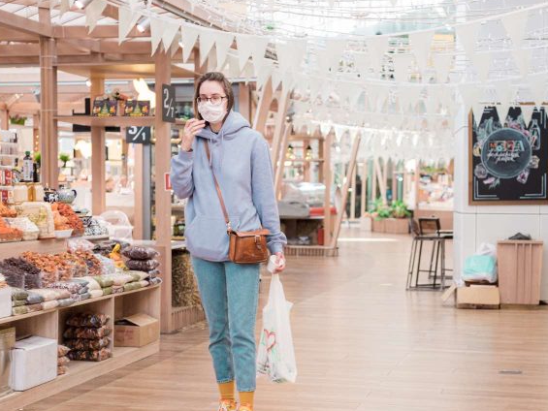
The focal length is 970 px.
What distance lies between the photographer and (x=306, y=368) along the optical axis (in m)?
6.32

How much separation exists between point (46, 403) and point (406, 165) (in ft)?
88.1

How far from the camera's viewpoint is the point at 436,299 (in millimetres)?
10795

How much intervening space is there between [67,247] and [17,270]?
1.03 m

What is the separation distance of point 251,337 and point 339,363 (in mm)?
2288

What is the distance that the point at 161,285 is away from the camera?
779cm

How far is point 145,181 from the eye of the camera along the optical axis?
11557mm

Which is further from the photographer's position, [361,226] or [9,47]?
[361,226]

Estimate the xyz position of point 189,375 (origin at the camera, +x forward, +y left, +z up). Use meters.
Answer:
(6.07, 0.53, -1.06)

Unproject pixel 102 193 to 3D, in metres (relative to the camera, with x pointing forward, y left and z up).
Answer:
(9.15, 1.61, 0.11)

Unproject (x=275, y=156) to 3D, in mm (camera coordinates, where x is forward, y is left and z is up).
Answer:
(15133, -30, 760)

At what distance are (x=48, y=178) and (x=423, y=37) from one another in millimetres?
3608

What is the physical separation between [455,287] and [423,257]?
7216 mm

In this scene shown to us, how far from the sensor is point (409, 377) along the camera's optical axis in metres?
6.06

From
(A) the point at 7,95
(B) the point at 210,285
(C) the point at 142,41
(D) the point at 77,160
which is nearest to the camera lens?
(B) the point at 210,285

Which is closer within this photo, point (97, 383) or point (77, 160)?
point (97, 383)

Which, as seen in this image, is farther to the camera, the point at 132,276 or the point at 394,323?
the point at 394,323

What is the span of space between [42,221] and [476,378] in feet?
9.52

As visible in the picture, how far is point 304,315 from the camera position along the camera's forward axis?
918 centimetres

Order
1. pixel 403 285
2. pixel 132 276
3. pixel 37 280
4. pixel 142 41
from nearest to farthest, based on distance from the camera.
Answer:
1. pixel 37 280
2. pixel 132 276
3. pixel 142 41
4. pixel 403 285

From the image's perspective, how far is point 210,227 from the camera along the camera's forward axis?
14.3 ft

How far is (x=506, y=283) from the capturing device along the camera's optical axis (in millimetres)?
10076

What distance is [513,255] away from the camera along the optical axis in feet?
33.0
